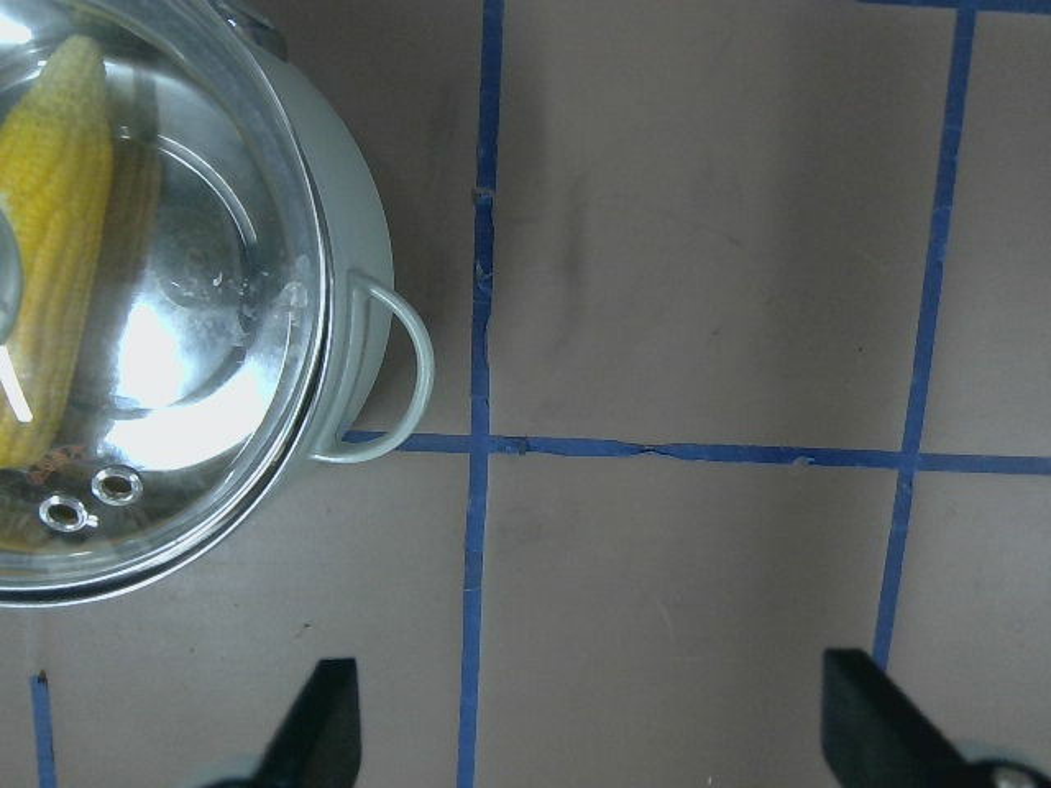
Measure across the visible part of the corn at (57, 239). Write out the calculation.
Physical size ≈ 15.6 cm
Edge pixels: (57, 50), (57, 430)
Size in pixels = 430 − 50 = 380 px
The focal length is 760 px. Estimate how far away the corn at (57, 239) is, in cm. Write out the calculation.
Distance = focal length × physical size / size in pixels = 760 × 15.6 / 380 = 31.2 cm
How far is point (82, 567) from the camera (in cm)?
28.4
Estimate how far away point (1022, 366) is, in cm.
41.1
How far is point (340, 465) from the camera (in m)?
0.413
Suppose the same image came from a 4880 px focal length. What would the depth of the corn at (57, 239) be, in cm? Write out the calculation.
Distance = focal length × physical size / size in pixels = 4880 × 15.6 / 380 = 200.3 cm
